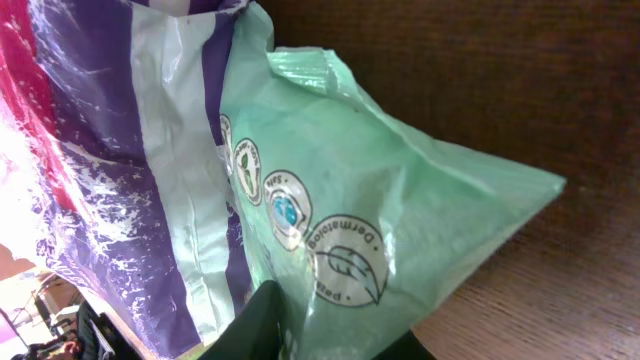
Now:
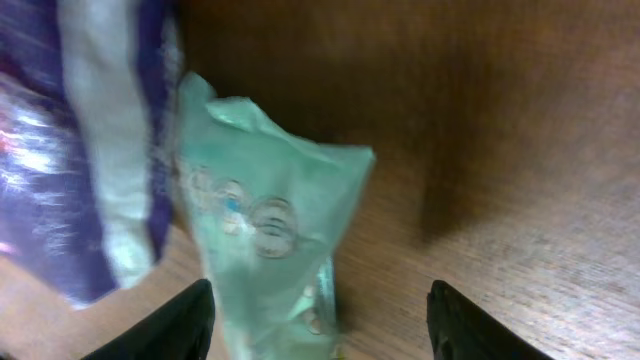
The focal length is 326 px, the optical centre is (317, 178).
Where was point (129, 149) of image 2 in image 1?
[205, 205]
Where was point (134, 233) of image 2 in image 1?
[214, 288]
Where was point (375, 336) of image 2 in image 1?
out of view
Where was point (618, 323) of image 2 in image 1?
out of view
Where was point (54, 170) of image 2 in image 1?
[129, 238]
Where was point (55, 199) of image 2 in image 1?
[132, 266]
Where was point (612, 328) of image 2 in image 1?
out of view
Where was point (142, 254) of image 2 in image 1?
[223, 309]
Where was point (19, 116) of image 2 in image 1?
[92, 187]
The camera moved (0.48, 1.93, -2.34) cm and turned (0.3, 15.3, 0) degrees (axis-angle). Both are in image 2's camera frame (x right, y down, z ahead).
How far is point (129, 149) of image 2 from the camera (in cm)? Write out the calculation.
Same point in image 1: (205, 205)
Lens distortion: small
Without the rotation = (205, 205) rotated by (-0.3, -15.3, 0) degrees = (95, 211)
Parallax in y = 211 - 149 = 62 px
Pixels from centre = 211 - 178 = 33 px
Depth = (focal length × move down - pixels from centre × move ahead) / parallax = (326 × 1.93 - 33 × (-2.34)) / 62 = (629.18 - (-77.22)) / 62 = 706.4 / 62 = 11.4 cm
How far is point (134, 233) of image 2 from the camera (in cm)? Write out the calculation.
Same point in image 1: (214, 288)
Lens distortion: small
Without the rotation = (214, 288) rotated by (-0.3, -15.3, 0) degrees = (106, 305)
Parallax in y = 305 - 233 = 72 px
Pixels from centre = 305 - 178 = 127 px
Depth = (focal length × move down - pixels from centre × move ahead) / parallax = (326 × 1.93 - 127 × (-2.34)) / 72 = (629.18 - (-297.18)) / 72 = 926.36 / 72 = 12.9 cm
